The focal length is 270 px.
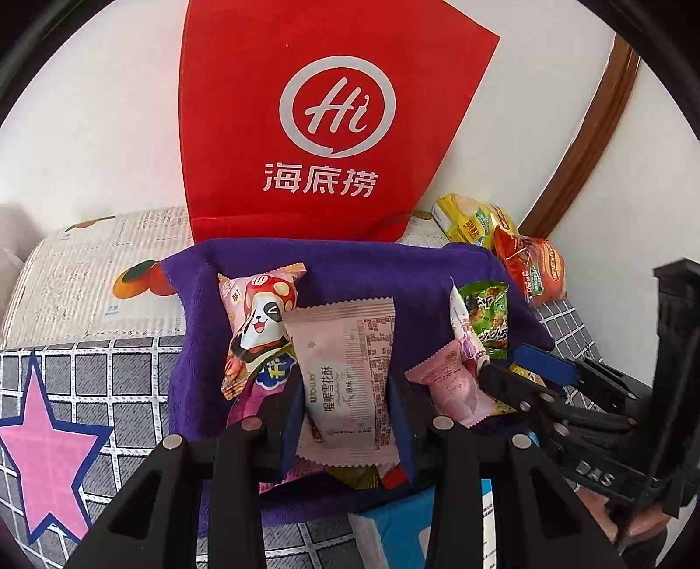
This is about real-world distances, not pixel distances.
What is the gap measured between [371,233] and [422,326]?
0.108 m

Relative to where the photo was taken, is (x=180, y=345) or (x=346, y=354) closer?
(x=346, y=354)

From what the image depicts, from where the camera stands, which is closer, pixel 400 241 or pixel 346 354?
pixel 346 354

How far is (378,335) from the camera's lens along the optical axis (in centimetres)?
11.6

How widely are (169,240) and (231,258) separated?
11.0 cm

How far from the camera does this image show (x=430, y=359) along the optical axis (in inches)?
8.27

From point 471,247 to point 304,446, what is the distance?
0.992ft

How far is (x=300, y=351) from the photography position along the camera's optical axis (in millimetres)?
115

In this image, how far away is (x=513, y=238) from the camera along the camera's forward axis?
30.8cm

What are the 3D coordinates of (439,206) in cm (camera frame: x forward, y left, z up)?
(37.1, -14.3, 14.8)

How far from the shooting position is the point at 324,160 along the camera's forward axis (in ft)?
0.621

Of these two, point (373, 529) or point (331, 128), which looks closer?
point (373, 529)

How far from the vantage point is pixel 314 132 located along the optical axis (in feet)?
0.546

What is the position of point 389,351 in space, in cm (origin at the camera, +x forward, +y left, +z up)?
(11.5, -1.9, -2.0)

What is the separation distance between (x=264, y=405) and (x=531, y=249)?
1.227 feet

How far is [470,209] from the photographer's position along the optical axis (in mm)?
343

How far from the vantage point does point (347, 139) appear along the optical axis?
0.177 m

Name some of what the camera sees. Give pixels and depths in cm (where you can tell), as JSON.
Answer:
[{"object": "purple towel", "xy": [350, 267], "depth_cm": 25.2}, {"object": "checked cloth", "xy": [109, 384]}, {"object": "panda-print packet", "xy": [258, 319], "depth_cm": 14.9}, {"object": "pale pink snack packet", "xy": [345, 350], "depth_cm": 11.4}]
